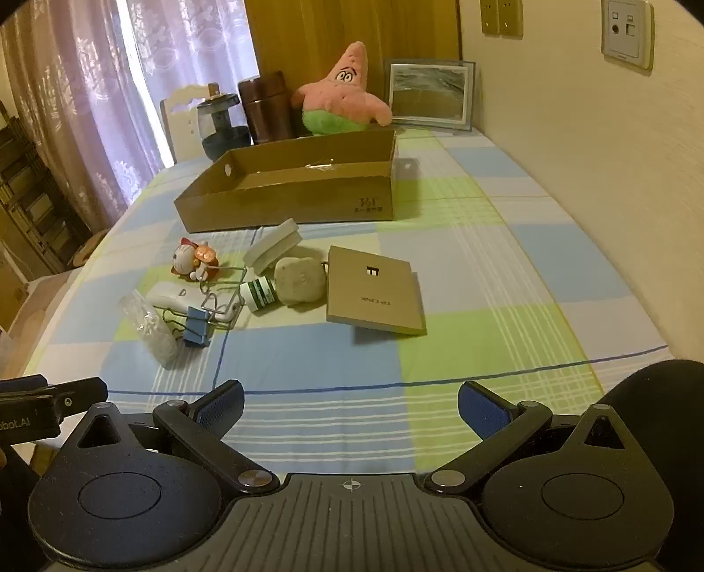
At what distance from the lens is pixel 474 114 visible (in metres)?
0.668

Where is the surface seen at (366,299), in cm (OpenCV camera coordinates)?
(1.3, -0.4, 29.0)

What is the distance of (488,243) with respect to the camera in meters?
0.369

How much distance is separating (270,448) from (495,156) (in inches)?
23.99

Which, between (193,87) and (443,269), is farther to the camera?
(193,87)

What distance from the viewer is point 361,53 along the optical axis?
0.578 meters

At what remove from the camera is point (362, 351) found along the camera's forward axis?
0.287m

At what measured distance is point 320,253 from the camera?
395mm

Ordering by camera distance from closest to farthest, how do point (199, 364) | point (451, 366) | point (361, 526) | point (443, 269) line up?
point (361, 526), point (451, 366), point (199, 364), point (443, 269)

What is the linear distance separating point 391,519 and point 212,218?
49.2 centimetres

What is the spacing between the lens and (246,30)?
43.10 inches

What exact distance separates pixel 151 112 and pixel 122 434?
1885 millimetres

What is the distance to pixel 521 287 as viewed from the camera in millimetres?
312

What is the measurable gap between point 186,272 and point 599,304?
1.599 ft

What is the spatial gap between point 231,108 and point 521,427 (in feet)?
2.754

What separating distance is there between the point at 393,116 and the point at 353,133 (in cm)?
23.4

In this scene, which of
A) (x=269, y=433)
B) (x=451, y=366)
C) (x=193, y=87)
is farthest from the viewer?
(x=193, y=87)

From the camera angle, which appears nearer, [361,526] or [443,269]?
[361,526]

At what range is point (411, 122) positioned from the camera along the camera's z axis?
0.683 meters

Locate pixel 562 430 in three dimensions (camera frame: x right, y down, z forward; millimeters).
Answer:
(59, 35, 74)

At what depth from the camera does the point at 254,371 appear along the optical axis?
287mm

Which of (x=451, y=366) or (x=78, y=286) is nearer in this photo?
(x=451, y=366)

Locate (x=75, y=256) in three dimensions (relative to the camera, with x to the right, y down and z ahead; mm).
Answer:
(-1840, -320, 1601)
